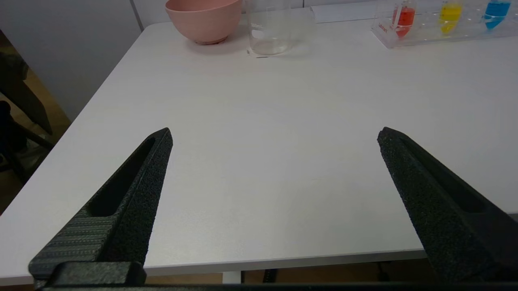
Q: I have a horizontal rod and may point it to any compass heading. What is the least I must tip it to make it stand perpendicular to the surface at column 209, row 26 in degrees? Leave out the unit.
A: 23
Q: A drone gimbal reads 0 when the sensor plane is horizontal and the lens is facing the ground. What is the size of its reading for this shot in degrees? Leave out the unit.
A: 44
